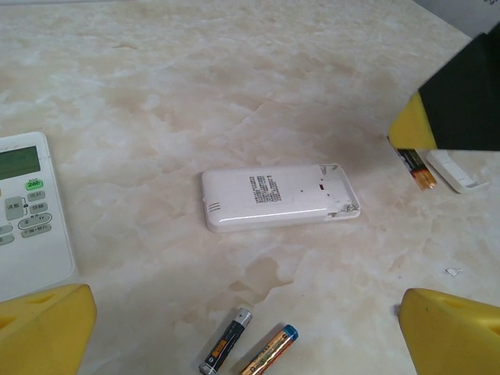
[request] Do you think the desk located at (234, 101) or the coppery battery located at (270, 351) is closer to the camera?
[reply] the coppery battery
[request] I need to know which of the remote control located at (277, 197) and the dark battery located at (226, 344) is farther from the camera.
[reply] the remote control
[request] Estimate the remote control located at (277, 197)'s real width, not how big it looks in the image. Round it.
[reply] about 2 inches
